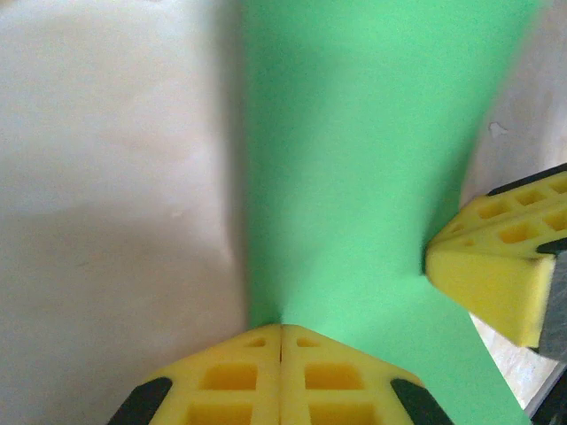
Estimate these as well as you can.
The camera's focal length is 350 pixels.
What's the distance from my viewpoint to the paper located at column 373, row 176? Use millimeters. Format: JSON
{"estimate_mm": 103}
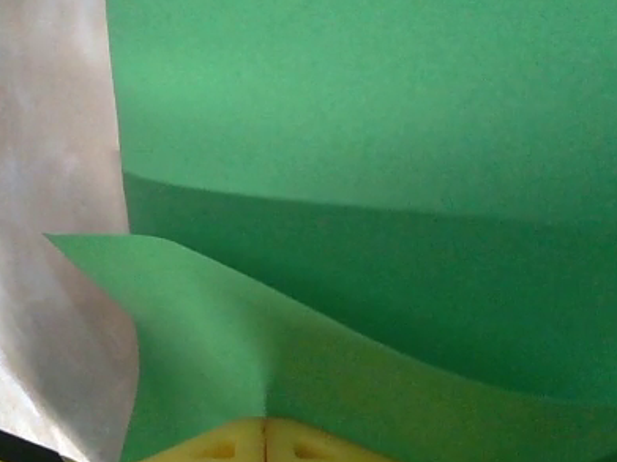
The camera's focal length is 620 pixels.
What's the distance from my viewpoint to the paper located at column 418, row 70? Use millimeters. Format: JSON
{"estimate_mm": 64}
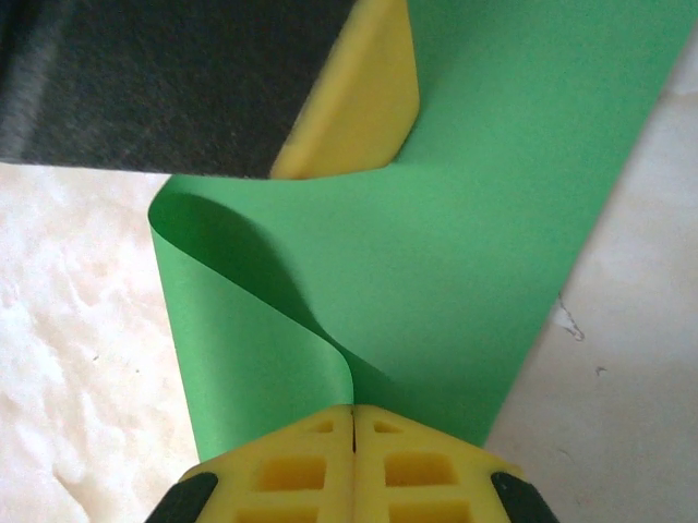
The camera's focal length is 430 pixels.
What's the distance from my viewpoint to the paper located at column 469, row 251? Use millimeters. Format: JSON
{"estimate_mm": 90}
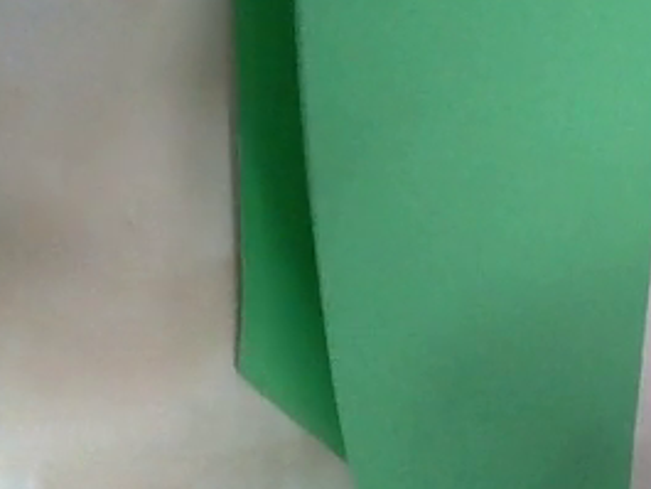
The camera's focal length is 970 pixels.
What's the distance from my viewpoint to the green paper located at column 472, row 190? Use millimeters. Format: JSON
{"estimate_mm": 166}
